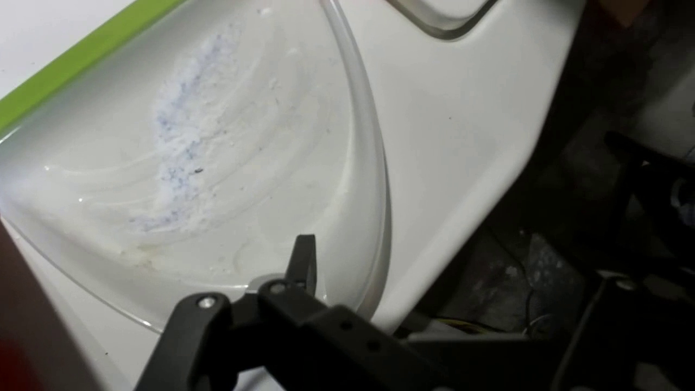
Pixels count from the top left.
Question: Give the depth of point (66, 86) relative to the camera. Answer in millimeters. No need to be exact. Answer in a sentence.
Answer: The camera depth at point (66, 86) is 197 millimetres.

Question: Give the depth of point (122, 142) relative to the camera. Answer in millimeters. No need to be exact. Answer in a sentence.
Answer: The camera depth at point (122, 142) is 213 millimetres.

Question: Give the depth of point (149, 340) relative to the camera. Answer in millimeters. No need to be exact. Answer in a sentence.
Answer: The camera depth at point (149, 340) is 261 millimetres.

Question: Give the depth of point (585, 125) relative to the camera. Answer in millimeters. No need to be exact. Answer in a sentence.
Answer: The camera depth at point (585, 125) is 1225 millimetres.

